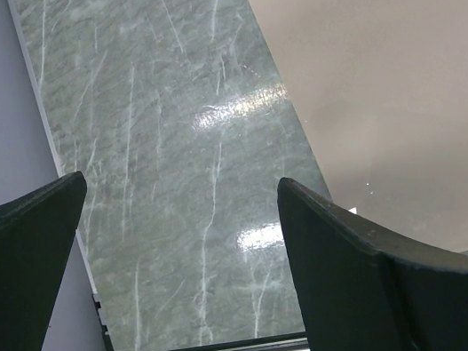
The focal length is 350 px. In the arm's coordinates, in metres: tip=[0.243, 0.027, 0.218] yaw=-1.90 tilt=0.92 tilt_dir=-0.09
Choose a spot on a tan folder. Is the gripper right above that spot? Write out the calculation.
Tan folder: at (367, 15)
Where the gripper would land: (253, 161)
Offset right in the image ≈ 0.104 m
Offset up in the image ≈ 0.135 m
Image right, in the arm's axes = (cos(yaw), sin(yaw)) = (cos(-1.90), sin(-1.90)) = (-0.323, -0.946)
Image up, in the arm's axes = (-sin(yaw), cos(yaw)) = (0.946, -0.323)
Move = offset right × image right + offset up × image up = 0.104 × (-0.323, -0.946) + 0.135 × (0.946, -0.323) = (0.094, -0.142) m
New position = tip + move = (0.243, 0.027) + (0.094, -0.142) = (0.337, -0.115) m
Distance to move = √(0.094² + (-0.142)²) = 0.170 m
Lined up (within 0.02 m)? 0.170 ≥ 0.02, so no
